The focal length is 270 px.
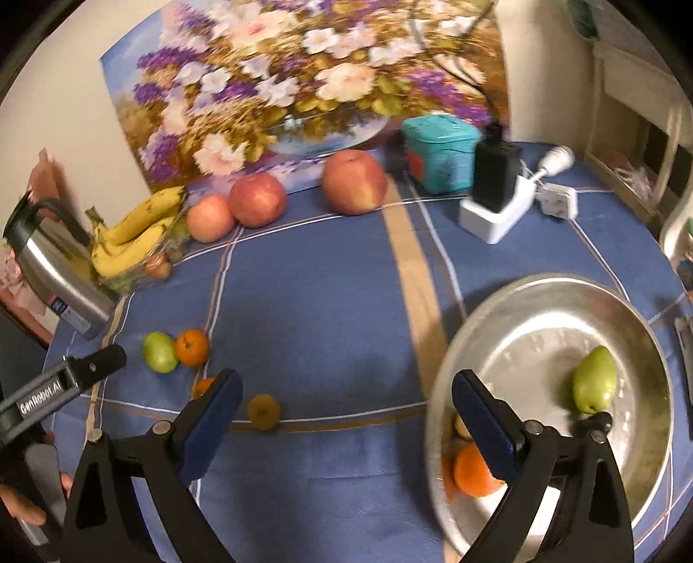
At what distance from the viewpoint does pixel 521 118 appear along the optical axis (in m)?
0.325

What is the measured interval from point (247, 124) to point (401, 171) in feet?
0.759

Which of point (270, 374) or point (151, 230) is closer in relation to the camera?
point (270, 374)

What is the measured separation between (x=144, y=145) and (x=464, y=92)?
489mm

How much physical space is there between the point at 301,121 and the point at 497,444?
383 millimetres

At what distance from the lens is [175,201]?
11.35 inches

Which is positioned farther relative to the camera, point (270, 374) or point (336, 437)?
point (270, 374)

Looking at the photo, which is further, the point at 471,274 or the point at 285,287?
the point at 285,287

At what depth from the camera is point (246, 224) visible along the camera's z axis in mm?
327

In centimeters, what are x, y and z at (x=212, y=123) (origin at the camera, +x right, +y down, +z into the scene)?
(-18.8, -24.7, 28.2)

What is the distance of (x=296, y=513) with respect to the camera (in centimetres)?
14.0

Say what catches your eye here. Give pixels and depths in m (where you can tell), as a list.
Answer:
- flower painting (303, 78): 0.253 m
- green fruit (596, 381)
- metal bowl (542, 329): 0.175 m
- orange (474, 472): 0.112 m
- small yellowish fruit (263, 412): 0.175 m
- black charger (496, 182): 0.199 m

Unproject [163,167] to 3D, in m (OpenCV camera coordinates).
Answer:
(-0.291, -0.208, 0.314)

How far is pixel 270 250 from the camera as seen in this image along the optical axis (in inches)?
11.76

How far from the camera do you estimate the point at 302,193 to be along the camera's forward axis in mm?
367

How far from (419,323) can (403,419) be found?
7.7cm

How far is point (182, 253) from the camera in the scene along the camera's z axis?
34.2 cm

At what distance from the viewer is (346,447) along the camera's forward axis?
0.542 ft
